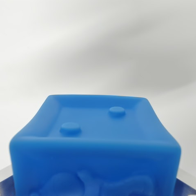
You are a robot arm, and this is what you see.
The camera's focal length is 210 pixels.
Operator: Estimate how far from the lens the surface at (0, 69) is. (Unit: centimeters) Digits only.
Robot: 22.7
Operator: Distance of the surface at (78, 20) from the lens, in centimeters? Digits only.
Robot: 21.1
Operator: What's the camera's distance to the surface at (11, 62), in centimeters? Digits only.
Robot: 22.5
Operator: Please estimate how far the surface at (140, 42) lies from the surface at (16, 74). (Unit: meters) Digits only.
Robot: 0.138
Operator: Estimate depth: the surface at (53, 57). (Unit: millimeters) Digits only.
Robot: 223
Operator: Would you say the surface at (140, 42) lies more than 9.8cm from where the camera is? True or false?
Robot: true
